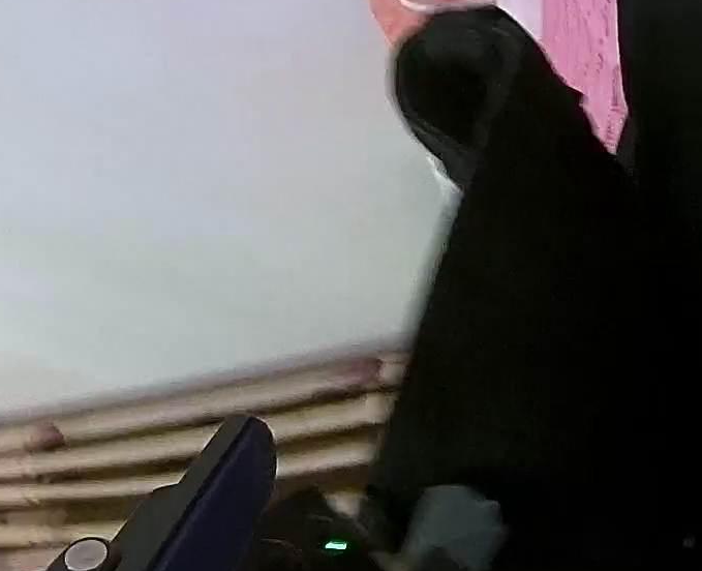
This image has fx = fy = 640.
As far as I can tell, the surface at <166, 567> is 3 inches from the camera.
Depth comparison of the surface at <395, 501> and the surface at <131, 48>: the farther is the surface at <131, 48>.
The surface at <58, 289> is farther from the camera than the surface at <395, 174> by 8 inches.
Between the surface at <433, 482> and the surface at <273, 241>, the greater distance from the camera belongs to the surface at <273, 241>.
The segment joining the surface at <166, 567> and the surface at <395, 174> has a length of 38 inches.
